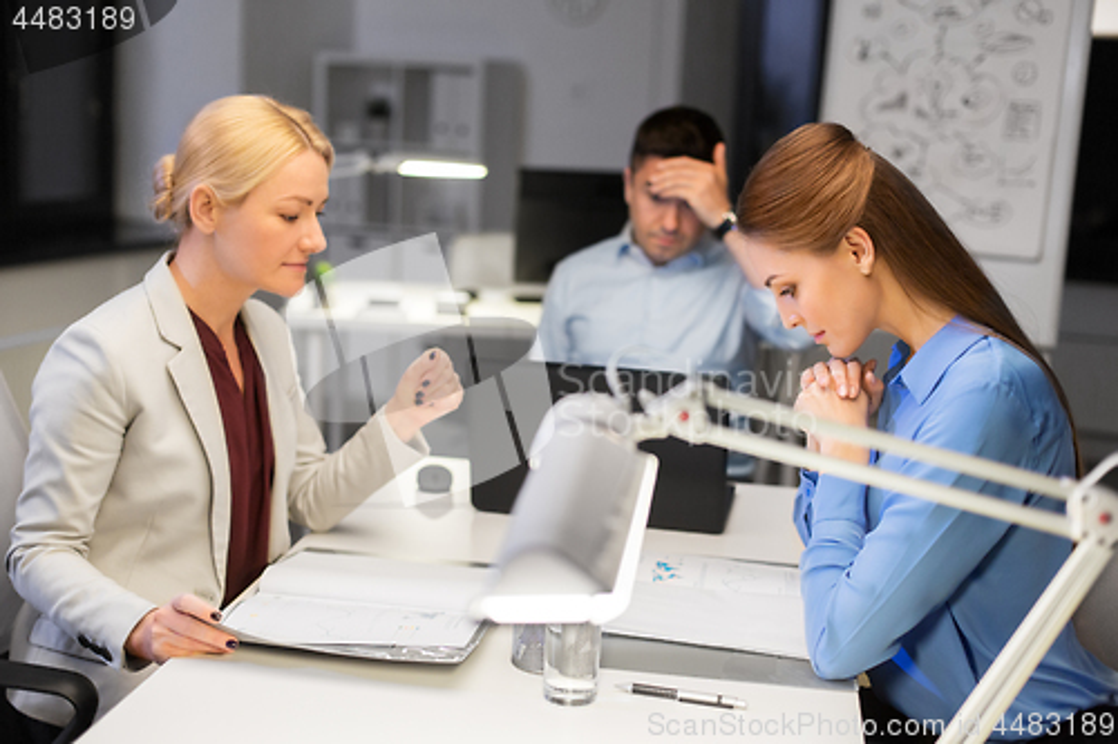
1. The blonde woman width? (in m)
My estimate is 0.44 m.
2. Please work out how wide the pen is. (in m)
Best guess: 0.01 m.
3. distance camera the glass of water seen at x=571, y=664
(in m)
1.64 m or so.
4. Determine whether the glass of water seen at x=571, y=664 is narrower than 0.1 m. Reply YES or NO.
YES
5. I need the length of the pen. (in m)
About 0.13 m, I think.
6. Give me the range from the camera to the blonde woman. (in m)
1.95 m.
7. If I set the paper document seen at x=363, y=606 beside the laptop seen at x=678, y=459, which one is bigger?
I'd go with the laptop.
